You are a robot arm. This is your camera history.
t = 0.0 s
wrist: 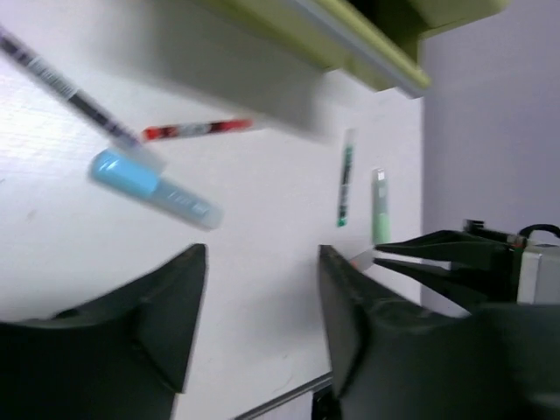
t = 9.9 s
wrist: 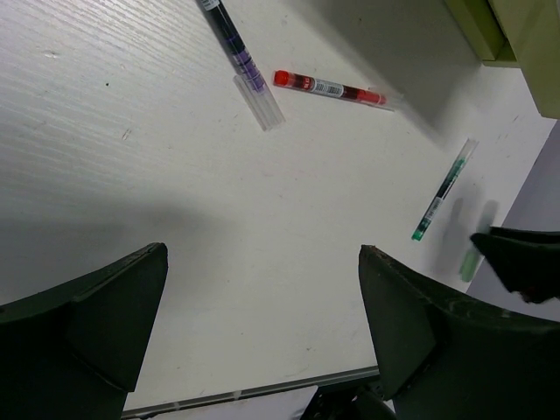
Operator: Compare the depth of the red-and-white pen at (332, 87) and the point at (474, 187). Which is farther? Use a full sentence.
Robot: Depth comparison of the red-and-white pen at (332, 87) and the point at (474, 187): the farther is the point at (474, 187).
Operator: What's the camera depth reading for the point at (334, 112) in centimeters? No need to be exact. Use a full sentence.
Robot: The point at (334, 112) sits 27 cm from the camera.
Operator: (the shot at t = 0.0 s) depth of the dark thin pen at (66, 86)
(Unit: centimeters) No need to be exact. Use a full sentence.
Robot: Relative to the camera, the dark thin pen at (66, 86) sits at a depth of 24 cm.
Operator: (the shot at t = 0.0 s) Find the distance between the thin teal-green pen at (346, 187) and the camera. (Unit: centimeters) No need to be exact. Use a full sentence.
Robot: Along the camera's viewing axis, the thin teal-green pen at (346, 187) is 48 cm out.
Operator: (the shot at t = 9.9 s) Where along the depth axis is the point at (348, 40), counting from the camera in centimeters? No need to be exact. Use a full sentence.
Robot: The scene depth at the point at (348, 40) is 25 cm.
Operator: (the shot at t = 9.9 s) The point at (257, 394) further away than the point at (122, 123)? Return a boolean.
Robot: true
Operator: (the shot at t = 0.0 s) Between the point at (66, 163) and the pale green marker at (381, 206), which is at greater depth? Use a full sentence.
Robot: Looking at the point at (66, 163) and the pale green marker at (381, 206), the one further back is the pale green marker at (381, 206).
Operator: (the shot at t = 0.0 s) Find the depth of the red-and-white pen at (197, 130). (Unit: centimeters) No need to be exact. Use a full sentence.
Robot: The red-and-white pen at (197, 130) is at a depth of 31 cm.
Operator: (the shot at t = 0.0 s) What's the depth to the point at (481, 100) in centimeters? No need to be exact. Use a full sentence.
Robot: The distance between the camera and the point at (481, 100) comes out to 66 cm.
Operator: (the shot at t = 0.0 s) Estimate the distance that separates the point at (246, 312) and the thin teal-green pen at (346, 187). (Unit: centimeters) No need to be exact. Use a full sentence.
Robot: The estimated distance from the thin teal-green pen at (346, 187) to the point at (246, 312) is 23 cm.
